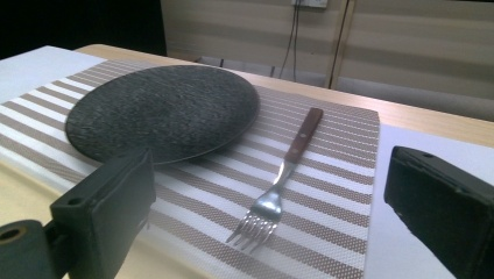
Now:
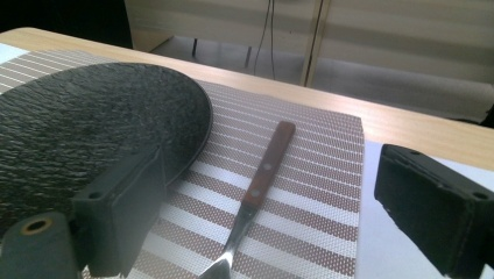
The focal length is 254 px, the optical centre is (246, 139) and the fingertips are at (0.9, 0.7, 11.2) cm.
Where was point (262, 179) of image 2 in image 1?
[300, 143]
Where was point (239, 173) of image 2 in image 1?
[281, 141]
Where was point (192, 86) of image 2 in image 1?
[241, 81]
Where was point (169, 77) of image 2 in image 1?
[222, 75]
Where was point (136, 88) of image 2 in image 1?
[196, 84]
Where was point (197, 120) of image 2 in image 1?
[247, 104]
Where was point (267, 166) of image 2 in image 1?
[303, 135]
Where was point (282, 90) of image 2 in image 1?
[310, 90]
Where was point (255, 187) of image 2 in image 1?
[295, 147]
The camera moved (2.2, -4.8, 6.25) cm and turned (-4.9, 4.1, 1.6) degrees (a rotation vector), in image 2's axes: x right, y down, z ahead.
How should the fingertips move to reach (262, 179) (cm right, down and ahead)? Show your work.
Match in image 1: (300, 143)
Lens distortion: small
Without the rotation = (300, 143) rotated by (4.9, -4.1, -1.6) degrees = (281, 120)
Parallax in y = 120 - 179 = -59 px
Pixels from centre = 120 - 139 = -19 px
Depth = (focal length · move down - pixels from centre · move ahead) / parallax = (254 · (-4.8) - (-19) · 6.25) / (-59) = (-1219.2 - (-118.75)) / (-59) = -1100.45 / (-59) = 18.7 cm
Right of the camera = (x - centre x) · depth / focal length = (262 - 246) · 18.7 / 254 = 1.2 cm
Down from the camera = (y - centre y) · depth / focal length = (179 - 139) · 18.7 / 254 = 2.9 cm
From the fingertips = (right, down, depth) - fingertips = (1.2, 2.9, 18.7) - (0.9, 0.7, 11.2) = (0.3, 2.2, 7.5) cm
Would closing now pinch that exact spot? no
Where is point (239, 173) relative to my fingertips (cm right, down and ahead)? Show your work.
Match in image 1: (281, 141)
Lens distortion: small
Without the rotation = (281, 141) rotated by (4.9, -4.1, -1.6) degrees = (262, 119)
Parallax in y = 119 - 173 = -54 px
Pixels from centre = 119 - 139 = -20 px
Depth = (focal length · move down - pixels from centre · move ahead) / parallax = (254 · (-4.8) - (-20) · 6.25) / (-54) = (-1219.2 - (-125)) / (-54) = -1094.2 / (-54) = 20.3 cm
Right of the camera = (x - centre x) · depth / focal length = (239 - 246) · 20.3 / 254 = -0.6 cm
Down from the camera = (y - centre y) · depth / focal length = (173 - 139) · 20.3 / 254 = 2.7 cm
From the fingertips = (right, down, depth) - fingertips = (-0.6, 2.7, 20.3) - (0.9, 0.7, 11.2) = (-1.5, 2.0, 9.1) cm
Would closing now pinch that exact spot? no
